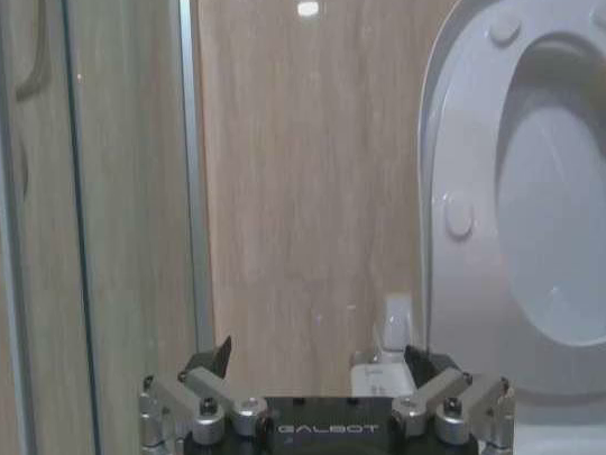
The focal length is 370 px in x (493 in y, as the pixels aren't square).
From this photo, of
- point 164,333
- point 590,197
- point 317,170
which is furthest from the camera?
point 317,170

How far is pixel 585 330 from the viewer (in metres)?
0.476

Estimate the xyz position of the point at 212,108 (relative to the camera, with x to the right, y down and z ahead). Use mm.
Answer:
(-190, -184, 755)

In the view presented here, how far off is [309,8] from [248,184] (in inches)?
11.83

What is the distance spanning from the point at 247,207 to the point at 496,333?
0.490 meters

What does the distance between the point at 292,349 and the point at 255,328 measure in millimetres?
82

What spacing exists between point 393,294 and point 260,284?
267mm

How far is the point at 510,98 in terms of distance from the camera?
507mm

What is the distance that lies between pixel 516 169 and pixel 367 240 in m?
0.293

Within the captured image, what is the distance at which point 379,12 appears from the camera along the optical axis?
75.2cm

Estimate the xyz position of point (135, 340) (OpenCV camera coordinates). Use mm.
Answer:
(-246, 124, 523)

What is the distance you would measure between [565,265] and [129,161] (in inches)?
24.36

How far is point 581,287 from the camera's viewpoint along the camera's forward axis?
1.614ft

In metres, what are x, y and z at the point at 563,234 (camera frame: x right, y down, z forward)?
(0.362, 0.007, 0.501)

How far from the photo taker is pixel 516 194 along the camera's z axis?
0.511 meters

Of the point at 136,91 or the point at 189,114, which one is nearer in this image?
the point at 136,91

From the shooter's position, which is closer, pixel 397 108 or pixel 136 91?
pixel 136 91

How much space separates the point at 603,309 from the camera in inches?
18.96

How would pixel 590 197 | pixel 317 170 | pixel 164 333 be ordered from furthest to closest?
pixel 317 170, pixel 164 333, pixel 590 197

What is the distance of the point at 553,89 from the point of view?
51.3 centimetres

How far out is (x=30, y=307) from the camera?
33.5cm

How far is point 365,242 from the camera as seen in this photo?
73.5 centimetres

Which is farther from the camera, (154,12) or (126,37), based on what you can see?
(154,12)
